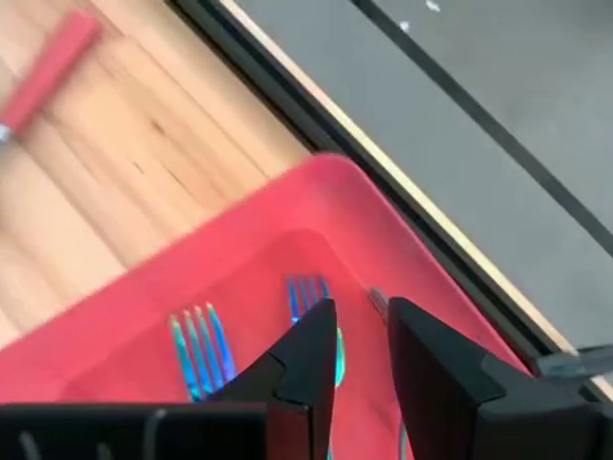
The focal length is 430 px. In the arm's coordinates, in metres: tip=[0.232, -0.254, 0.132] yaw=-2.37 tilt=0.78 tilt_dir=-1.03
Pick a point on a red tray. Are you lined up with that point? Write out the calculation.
Red tray: at (105, 329)
Spot straight below the gripper: (291, 369)
Gap right in the image: about -0.096 m
Gap up in the image: about 0.016 m
Image right, in the arm's axes = (cos(yaw), sin(yaw)) = (cos(-2.37), sin(-2.37)) = (-0.717, -0.697)
Image up, in the arm's axes = (-sin(yaw), cos(yaw)) = (0.697, -0.717)
Move = gap right * image right + gap up * image up = -0.096 * (-0.717, -0.697) + 0.016 * (0.697, -0.717) = (0.080, 0.055) m
Goal = tip + move = (0.232, -0.254) + (0.080, 0.055) = (0.312, -0.199) m
Length of the move = sqrt(0.080^2 + 0.055^2) = 0.097 m
Lined up (within 0.02 m)? 0.097 >= 0.02, so no
